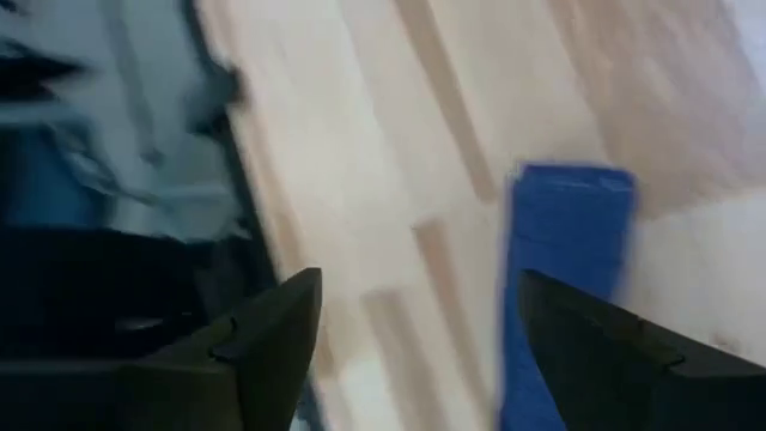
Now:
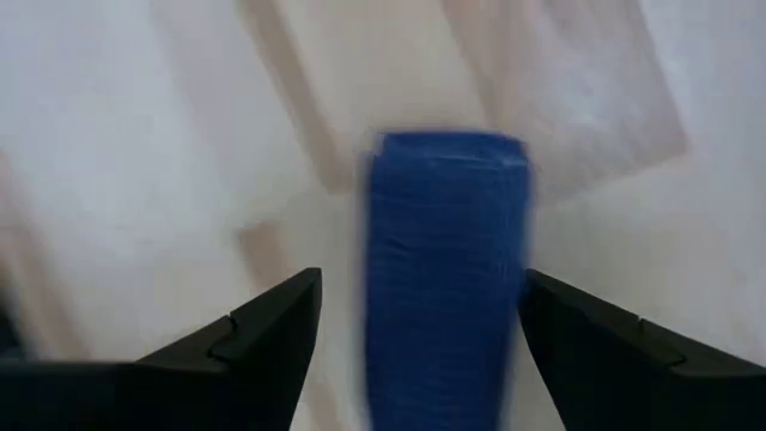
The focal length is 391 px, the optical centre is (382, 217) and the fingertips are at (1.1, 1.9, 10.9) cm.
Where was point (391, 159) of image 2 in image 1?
[529, 183]
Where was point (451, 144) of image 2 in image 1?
[574, 174]
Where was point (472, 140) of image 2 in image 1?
[590, 172]
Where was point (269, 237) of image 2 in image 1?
[437, 231]
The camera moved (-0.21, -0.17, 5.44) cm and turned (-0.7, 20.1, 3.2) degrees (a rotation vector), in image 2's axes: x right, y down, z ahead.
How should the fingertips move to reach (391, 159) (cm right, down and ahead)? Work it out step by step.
Match in image 1: (529, 183)
Lens distortion: small
Without the rotation = (529, 183) rotated by (0.7, -20.1, -3.2) degrees = (384, 176)
Disparity in y = 176 - 159 = 17 px
Pixels from centre = 176 - 217 = -41 px
Depth = (focal length * move down - pixels from centre * move ahead) / disparity = (391 * (-0.17) - (-41) * 5.44) / 17 = (-66.47 - (-223.04)) / 17 = 156.57 / 17 = 9.2 cm
Right of the camera = (x - centre x) * depth / focal length = (391 - 382) * 9.2 / 391 = 0.2 cm
Down from the camera = (y - centre y) * depth / focal length = (159 - 217) * 9.2 / 391 = -1.4 cm
From the fingertips = (right, down, depth) - fingertips = (0.2, -1.4, 9.2) - (1.1, 1.9, 10.9) = (-0.9, -3.3, -1.7) cm
Would closing now pinch that exact spot? no
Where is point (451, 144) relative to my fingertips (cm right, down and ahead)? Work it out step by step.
Match in image 1: (574, 174)
Lens distortion: small
Without the rotation = (574, 174) rotated by (0.7, -20.1, -3.2) degrees = (421, 167)
Disparity in x = 421 - 451 = -30 px
Pixels from centre = 421 - 382 = 39 px
Depth = (focal length * move right - pixels from centre * move ahead) / disparity = (391 * (-0.21) - 39 * 5.44) / (-30) = (-82.11 - 212.16) / (-30) = -294.27 / (-30) = 9.8 cm
Right of the camera = (x - centre x) * depth / focal length = (451 - 382) * 9.8 / 391 = 1.7 cm
Down from the camera = (y - centre y) * depth / focal length = (144 - 217) * 9.8 / 391 = -1.8 cm
From the fingertips = (right, down, depth) - fingertips = (1.7, -1.8, 9.8) - (1.1, 1.9, 10.9) = (0.6, -3.7, -1.1) cm
Would closing now pinch that exact spot? no
